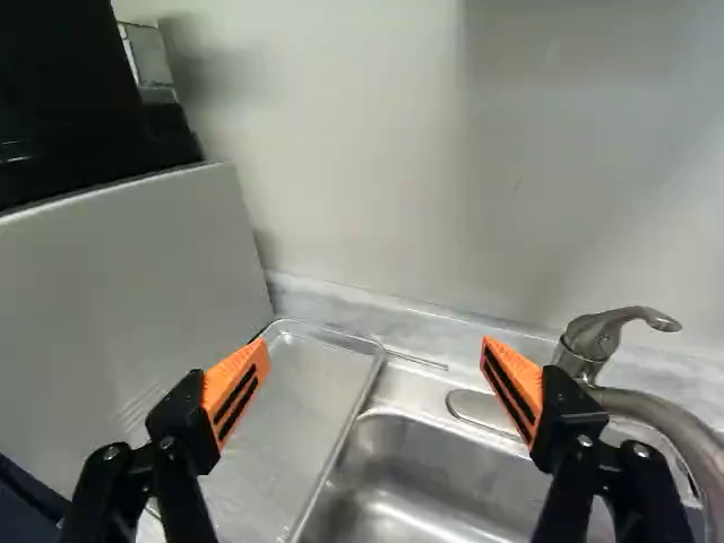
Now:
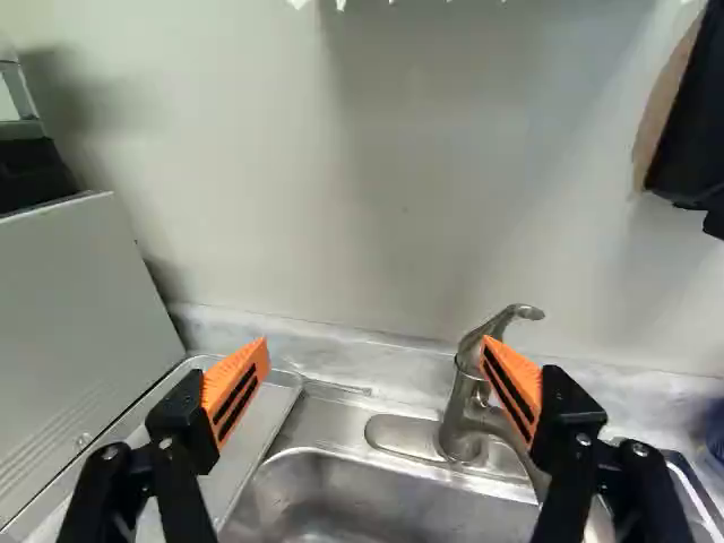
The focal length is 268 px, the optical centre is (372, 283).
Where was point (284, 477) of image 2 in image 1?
[372, 433]
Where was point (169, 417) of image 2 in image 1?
on the gripper
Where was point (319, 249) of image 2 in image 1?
[417, 226]
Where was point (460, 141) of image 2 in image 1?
[593, 121]
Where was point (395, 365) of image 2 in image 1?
[476, 345]
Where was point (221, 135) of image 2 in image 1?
[339, 110]
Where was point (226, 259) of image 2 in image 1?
[322, 231]
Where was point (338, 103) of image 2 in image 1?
[467, 79]
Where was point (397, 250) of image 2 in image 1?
[499, 231]
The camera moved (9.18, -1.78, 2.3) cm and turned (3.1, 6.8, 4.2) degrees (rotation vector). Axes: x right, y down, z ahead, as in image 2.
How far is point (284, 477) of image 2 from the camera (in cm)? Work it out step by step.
Same point in image 1: (372, 433)
Lens distortion: small
With the camera's turn undone = (372, 433) rotated by (-3.1, -6.8, -4.2) degrees = (352, 454)
Parallax in x = 352 - 284 = 68 px
Pixels from centre = 352 - 372 = -20 px
Depth = (focal length × move right - pixels from centre × move ahead) / parallax = (268 × 9.18 - (-20) × 2.3) / 68 = (2460.24 - (-46)) / 68 = 2506.24 / 68 = 36.9 cm
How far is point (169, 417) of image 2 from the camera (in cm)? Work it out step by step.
Same point in image 1: it moves with the camera, so can't triangulate
Depth ≈ 10.3 cm
